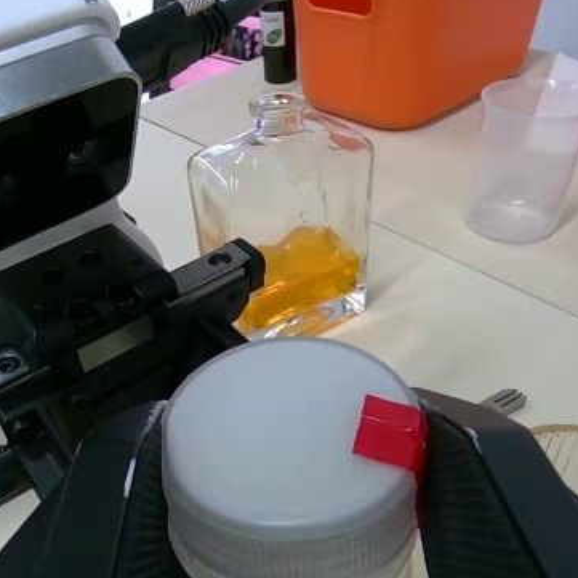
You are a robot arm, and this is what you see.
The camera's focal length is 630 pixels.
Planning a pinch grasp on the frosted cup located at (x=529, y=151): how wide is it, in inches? 2.4 in.
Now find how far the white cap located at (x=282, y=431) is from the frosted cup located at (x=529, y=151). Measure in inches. 16.0 in.
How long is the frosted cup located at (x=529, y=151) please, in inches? 4.3 in.
